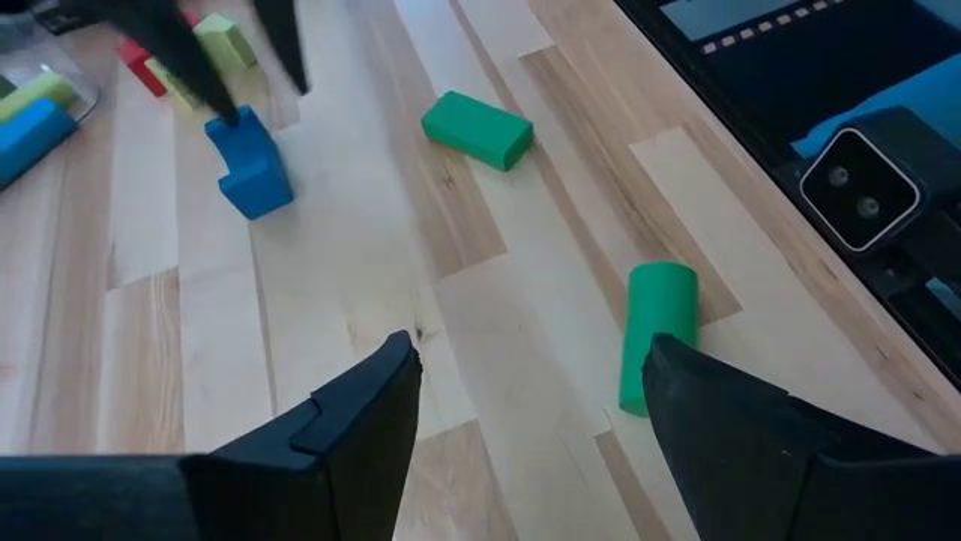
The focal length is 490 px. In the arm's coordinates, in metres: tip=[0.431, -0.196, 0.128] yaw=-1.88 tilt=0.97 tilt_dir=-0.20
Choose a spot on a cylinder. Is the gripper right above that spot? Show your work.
Cylinder: at (662, 283)
Where the gripper would land: (551, 476)
Offset right in the picture: about 0.053 m
Offset up in the picture: about 0.066 m
Picture right, in the arm's axes = (cos(yaw), sin(yaw)) = (cos(-1.88), sin(-1.88)) = (-0.304, -0.953)
Picture up, in the arm's axes = (-sin(yaw), cos(yaw)) = (0.953, -0.304)
Move = offset right * picture right + offset up * picture up = 0.053 * (-0.304, -0.953) + 0.066 * (0.953, -0.304) = (0.047, -0.071) m
Target = tip + move = (0.431, -0.196) + (0.047, -0.071) = (0.478, -0.267) m
Distance to move = sqrt(0.047^2 + (-0.071)^2) = 0.085 m
Lined up (within 0.02 m)? 0.085 >= 0.02, so no
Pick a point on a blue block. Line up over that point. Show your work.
Blue block: at (41, 125)
Where the gripper would land: (551, 476)
Offset right in the picture: about -0.329 m
Offset up in the picture: about 0.228 m
Picture right, in the arm's axes = (cos(yaw), sin(yaw)) = (cos(-1.88), sin(-1.88)) = (-0.304, -0.953)
Picture up, in the arm's axes = (-sin(yaw), cos(yaw)) = (0.953, -0.304)
Move = offset right * picture right + offset up * picture up = -0.329 * (-0.304, -0.953) + 0.228 * (0.953, -0.304) = (0.317, 0.244) m
Target = tip + move = (0.431, -0.196) + (0.317, 0.244) = (0.748, 0.048) m
Distance to move = sqrt(0.317^2 + 0.244^2) = 0.400 m
Lined up to begin with (within 0.02 m)? 0.400 >= 0.02, so no
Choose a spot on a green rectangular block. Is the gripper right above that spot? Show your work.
Green rectangular block: at (466, 125)
Where the gripper would land: (551, 476)
Offset right in the picture: about -0.032 m
Offset up in the picture: about 0.184 m
Picture right, in the arm's axes = (cos(yaw), sin(yaw)) = (cos(-1.88), sin(-1.88)) = (-0.304, -0.953)
Picture up, in the arm's axes = (-sin(yaw), cos(yaw)) = (0.953, -0.304)
Move = offset right * picture right + offset up * picture up = -0.032 * (-0.304, -0.953) + 0.184 * (0.953, -0.304) = (0.185, -0.025) m
Target = tip + move = (0.431, -0.196) + (0.185, -0.025) = (0.616, -0.221) m
Distance to move = sqrt(0.185^2 + (-0.025)^2) = 0.187 m
Lined up (within 0.02 m)? 0.187 >= 0.02, so no
